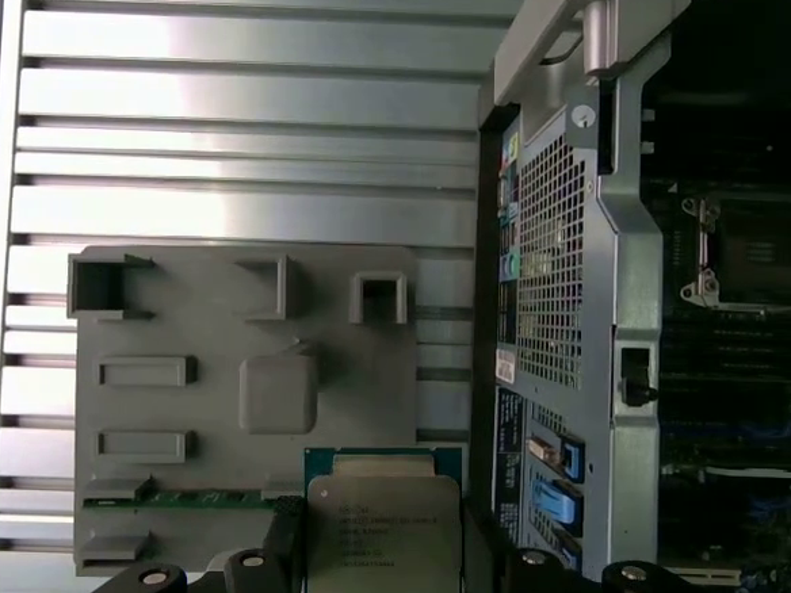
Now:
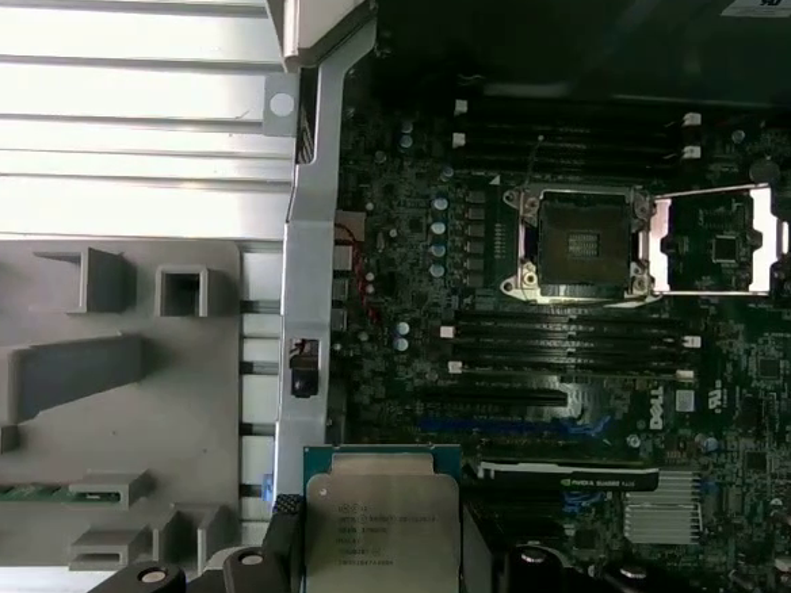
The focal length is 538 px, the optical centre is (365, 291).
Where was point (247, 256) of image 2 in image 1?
[421, 262]
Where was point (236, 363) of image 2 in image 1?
[413, 369]
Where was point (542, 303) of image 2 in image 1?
[721, 309]
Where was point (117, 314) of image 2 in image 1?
[293, 321]
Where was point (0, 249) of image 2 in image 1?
[175, 255]
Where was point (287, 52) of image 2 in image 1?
[593, 65]
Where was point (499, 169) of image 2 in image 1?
[676, 177]
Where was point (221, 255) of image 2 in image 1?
[402, 261]
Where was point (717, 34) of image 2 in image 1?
out of view
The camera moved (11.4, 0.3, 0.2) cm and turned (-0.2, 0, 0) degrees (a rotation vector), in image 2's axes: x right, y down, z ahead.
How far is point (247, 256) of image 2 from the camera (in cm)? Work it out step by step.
Match in image 1: (421, 262)
Lens distortion: small
Without the rotation = (421, 262) rotated by (0.2, 0, 0) degrees = (421, 260)
Disparity in x = 421 - 247 = 174 px
Pixels from centre = 421 - 365 = 56 px
Depth = (focal length * move right - pixels from centre * move ahead) / disparity = (538 * 11.4 - 56 * 0.2) / 174 = (6133.2 - 11.2) / 174 = 6122 / 174 = 35.2 cm
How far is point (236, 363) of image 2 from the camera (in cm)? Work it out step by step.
Match in image 1: (413, 369)
Lens distortion: small
Without the rotation = (413, 369) rotated by (0.2, 0, 0) degrees = (413, 367)
Disparity in x = 413 - 236 = 177 px
Pixels from centre = 413 - 365 = 48 px
Depth = (focal length * move right - pixels from centre * move ahead) / disparity = (538 * 11.4 - 48 * 0.2) / 177 = (6133.2 - 9.6) / 177 = 6123.6 / 177 = 34.6 cm
